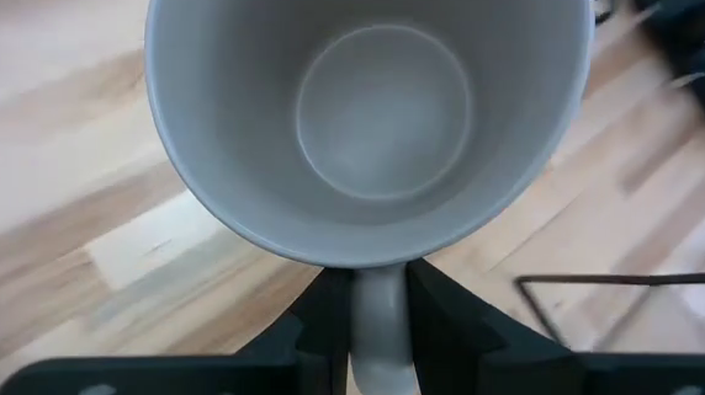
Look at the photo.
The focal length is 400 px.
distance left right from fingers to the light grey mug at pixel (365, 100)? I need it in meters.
Around 0.002 m to the left.
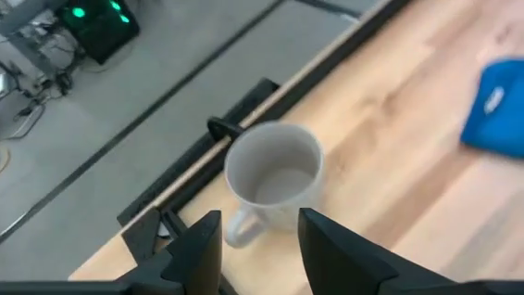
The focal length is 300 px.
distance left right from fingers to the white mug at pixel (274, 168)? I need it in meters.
Around 0.046 m to the right.
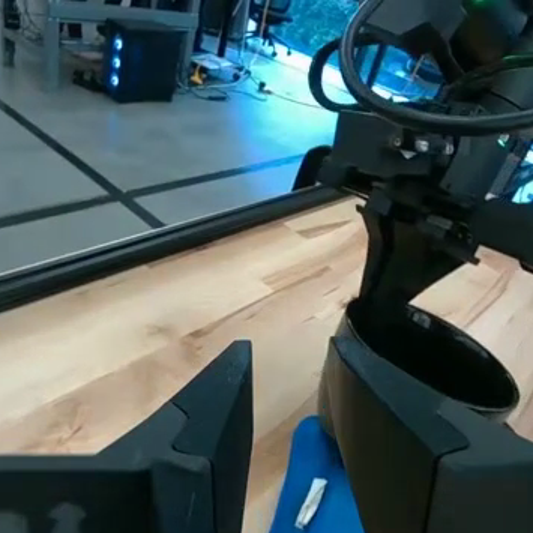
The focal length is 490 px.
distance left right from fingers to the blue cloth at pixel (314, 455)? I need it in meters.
Around 0.036 m to the right.
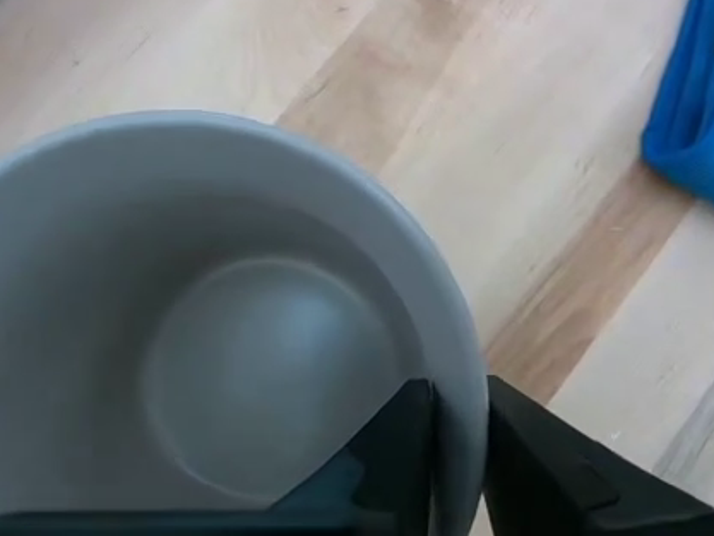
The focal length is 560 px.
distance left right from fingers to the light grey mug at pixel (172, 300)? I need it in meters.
Around 0.080 m to the left.
